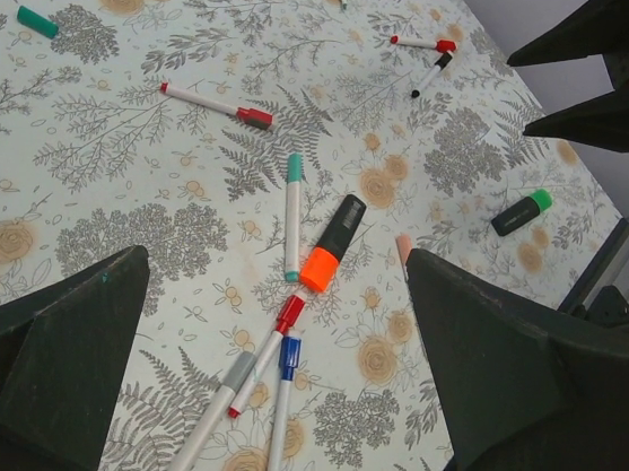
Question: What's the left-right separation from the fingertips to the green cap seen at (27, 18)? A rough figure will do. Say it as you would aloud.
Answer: left: twenty-one centimetres

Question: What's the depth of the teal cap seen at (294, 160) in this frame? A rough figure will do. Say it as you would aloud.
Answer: forty-three centimetres

